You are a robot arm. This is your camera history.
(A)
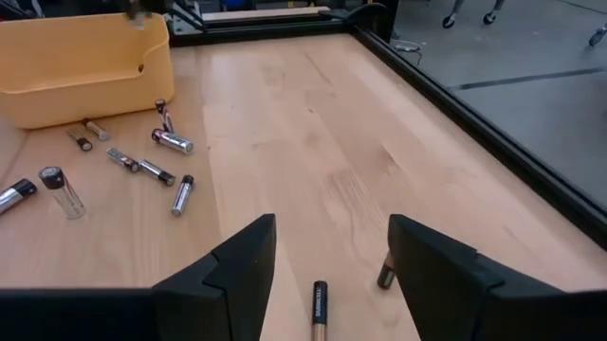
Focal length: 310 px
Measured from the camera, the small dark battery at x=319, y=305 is 21 cm away.
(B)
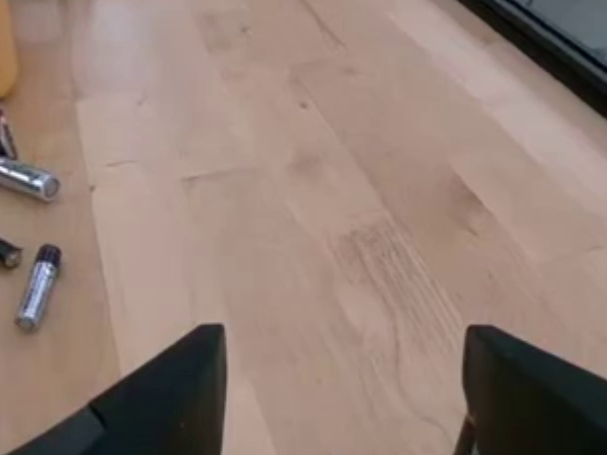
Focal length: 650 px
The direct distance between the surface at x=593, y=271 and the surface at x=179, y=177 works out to 21 cm.
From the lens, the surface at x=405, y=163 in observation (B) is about 37 cm away.
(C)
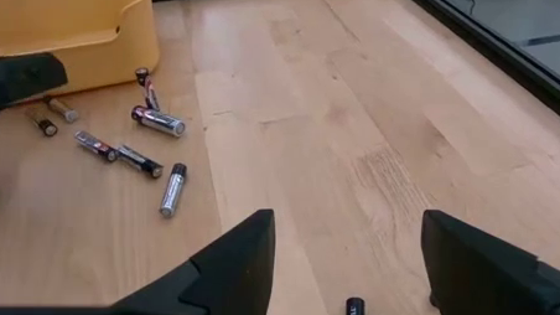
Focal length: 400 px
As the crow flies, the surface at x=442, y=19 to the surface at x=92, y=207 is 44 cm.
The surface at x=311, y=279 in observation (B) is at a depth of 30 cm.
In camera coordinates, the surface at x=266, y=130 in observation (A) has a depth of 37 cm.
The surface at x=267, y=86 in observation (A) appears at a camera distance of 45 cm.
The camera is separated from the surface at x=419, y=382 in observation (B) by 25 cm.
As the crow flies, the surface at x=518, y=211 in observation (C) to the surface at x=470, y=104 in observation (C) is 13 cm.
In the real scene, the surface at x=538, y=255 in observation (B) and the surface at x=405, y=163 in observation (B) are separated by 9 cm, point to point.
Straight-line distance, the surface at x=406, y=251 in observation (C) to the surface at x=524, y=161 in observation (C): 14 cm.
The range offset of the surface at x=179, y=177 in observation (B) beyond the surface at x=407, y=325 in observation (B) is 7 cm.
